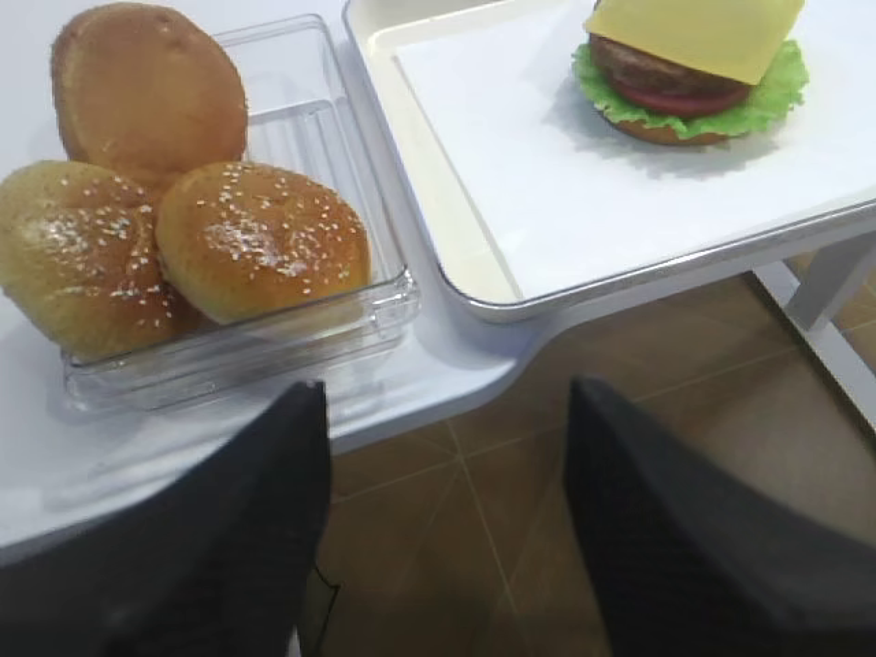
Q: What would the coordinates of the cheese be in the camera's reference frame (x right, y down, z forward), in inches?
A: [5.6, -5.0, 13.1]
